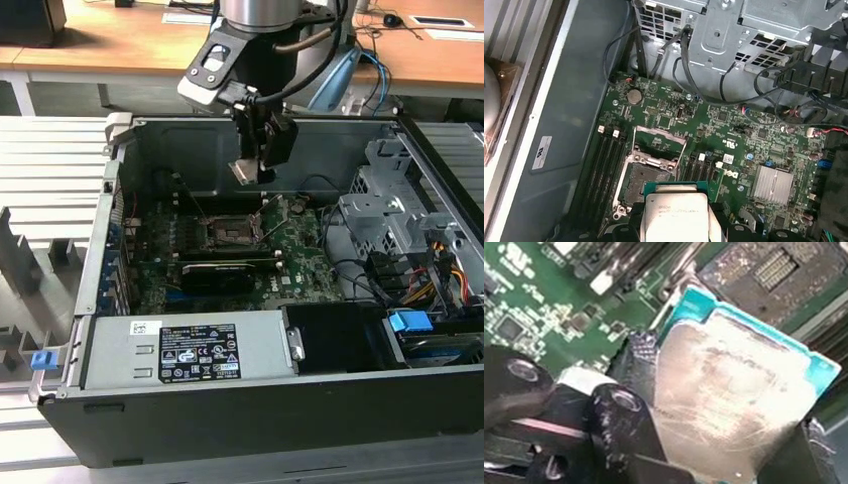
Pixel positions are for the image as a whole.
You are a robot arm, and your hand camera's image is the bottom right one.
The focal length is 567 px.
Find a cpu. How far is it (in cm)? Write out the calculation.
Position in the image: (730, 387)
Endpoints: (656, 358), (786, 432)
Apparent size = sqrt((786 - 656)^2 + (432 - 358)^2) = 150 px
Physical size ≈ 4.0 cm
Distance = focal length * physical size / apparent size = 567 * 4.0 / 150 = 15.1 cm
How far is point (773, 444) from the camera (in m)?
0.15
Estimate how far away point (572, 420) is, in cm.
11.0
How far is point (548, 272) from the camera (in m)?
0.28
